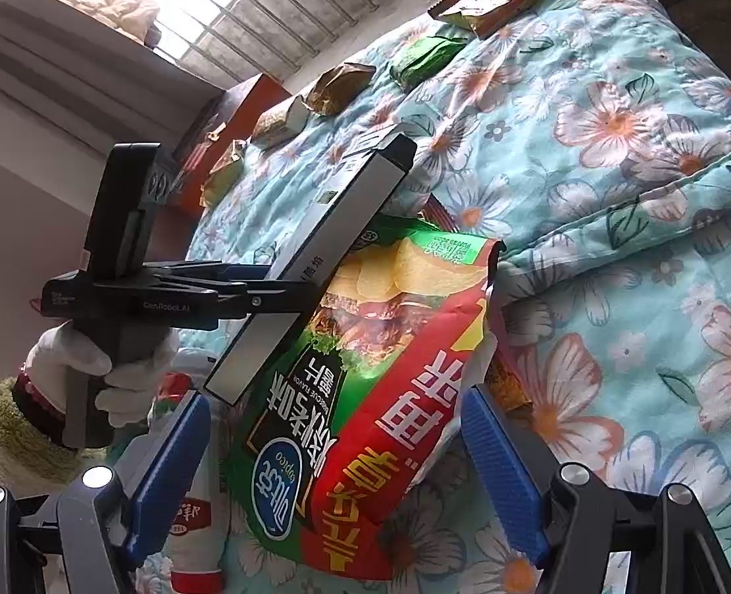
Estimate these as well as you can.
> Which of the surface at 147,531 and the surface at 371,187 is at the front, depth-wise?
the surface at 147,531
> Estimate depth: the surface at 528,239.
19.6 centimetres
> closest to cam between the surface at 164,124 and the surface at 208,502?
the surface at 208,502
